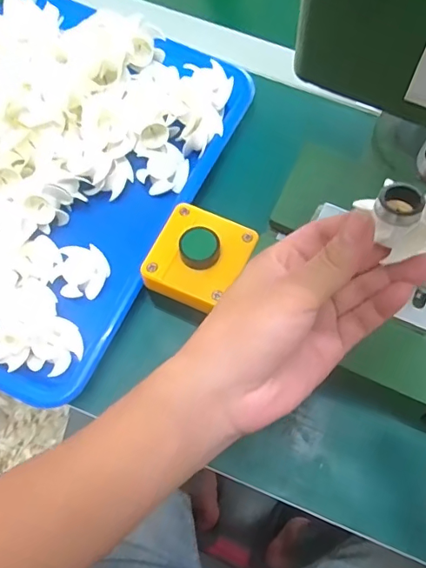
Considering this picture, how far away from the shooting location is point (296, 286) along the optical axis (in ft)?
0.794

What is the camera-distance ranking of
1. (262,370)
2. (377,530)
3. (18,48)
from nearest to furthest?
(262,370) → (377,530) → (18,48)

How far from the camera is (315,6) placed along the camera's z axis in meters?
0.127

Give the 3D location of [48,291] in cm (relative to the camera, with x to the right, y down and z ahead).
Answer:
(-13.0, 0.7, 39.3)

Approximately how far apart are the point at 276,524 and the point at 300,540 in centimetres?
9.5

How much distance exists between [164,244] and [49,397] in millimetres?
138

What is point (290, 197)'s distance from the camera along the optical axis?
368mm

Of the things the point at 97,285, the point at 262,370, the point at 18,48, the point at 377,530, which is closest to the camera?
the point at 262,370

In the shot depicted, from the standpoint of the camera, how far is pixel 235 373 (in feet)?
0.794

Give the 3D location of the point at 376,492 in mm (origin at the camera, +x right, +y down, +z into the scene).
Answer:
(121, 155, 343)

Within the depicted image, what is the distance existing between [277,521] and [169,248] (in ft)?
2.457

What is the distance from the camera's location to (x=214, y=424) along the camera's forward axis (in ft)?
0.820

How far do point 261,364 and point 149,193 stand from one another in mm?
235

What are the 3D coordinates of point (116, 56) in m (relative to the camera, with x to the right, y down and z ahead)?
(-0.083, -0.195, 0.449)

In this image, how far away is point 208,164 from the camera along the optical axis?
1.370 feet

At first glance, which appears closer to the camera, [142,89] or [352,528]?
[352,528]

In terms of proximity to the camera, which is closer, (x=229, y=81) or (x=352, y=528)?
(x=352, y=528)

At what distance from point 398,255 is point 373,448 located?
17.4cm

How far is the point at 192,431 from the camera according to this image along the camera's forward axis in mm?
251

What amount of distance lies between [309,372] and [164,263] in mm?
140

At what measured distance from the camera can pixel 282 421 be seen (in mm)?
359

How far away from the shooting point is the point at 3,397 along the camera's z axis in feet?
2.953

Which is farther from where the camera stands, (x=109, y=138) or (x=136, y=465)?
(x=109, y=138)
